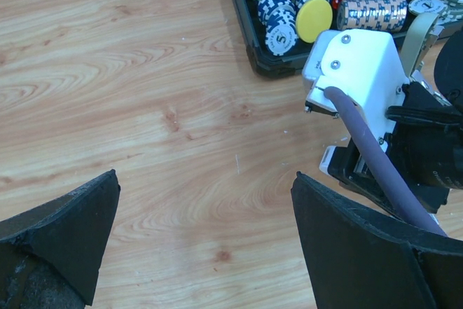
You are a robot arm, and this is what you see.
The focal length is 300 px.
### From the tips of the fingers, how far forward along the approach axis is the white poker chip at (426, 3)? I need it in meters. Leave out the unit.
0.289

### Looking at the image, how far left or right of the fingertips is the white poker chip at (426, 3)? I need it in meters. Leave out the unit. Count right as positive.
+0.271

